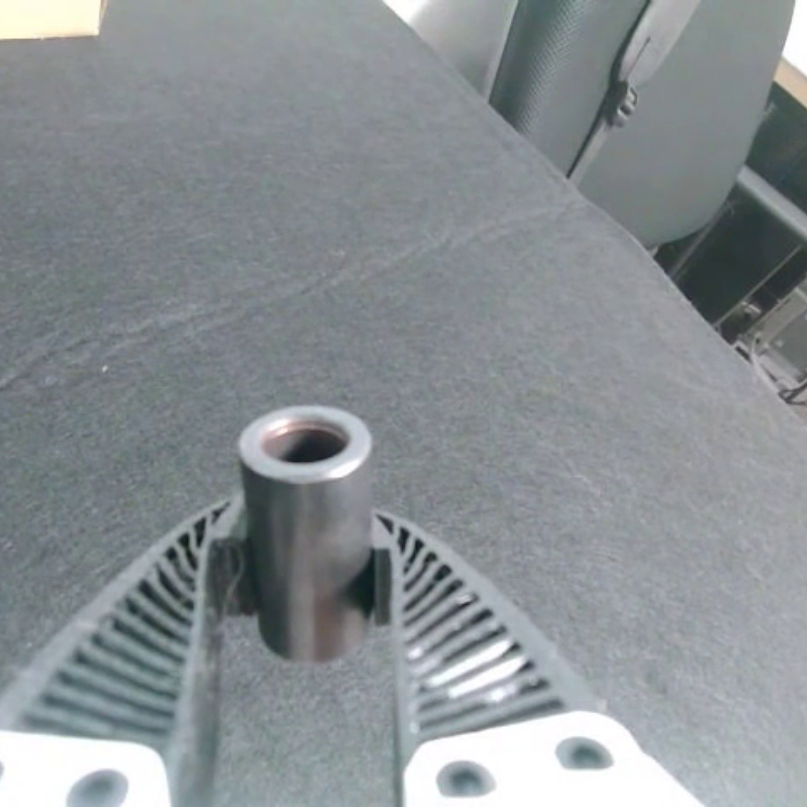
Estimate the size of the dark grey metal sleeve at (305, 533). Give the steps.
Real span ~ 4.4 cm
Edge pixels: (305, 406), (305, 661)
Apparent span = 661 - 406 = 255 px
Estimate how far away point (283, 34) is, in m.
0.470
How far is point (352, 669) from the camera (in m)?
0.244
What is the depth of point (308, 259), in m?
0.354
